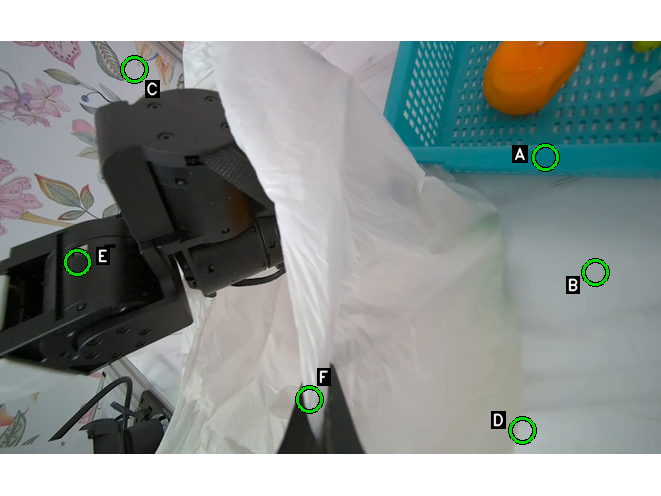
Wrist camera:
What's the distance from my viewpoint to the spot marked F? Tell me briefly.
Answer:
I'd estimate 73 mm.
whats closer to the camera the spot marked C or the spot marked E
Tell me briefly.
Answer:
The nearer one is the spot marked E.
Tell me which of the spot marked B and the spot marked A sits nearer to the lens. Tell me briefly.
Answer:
It's the spot marked A.
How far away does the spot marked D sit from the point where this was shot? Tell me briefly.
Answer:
It's about 232 mm away.
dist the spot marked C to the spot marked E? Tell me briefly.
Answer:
~695 mm
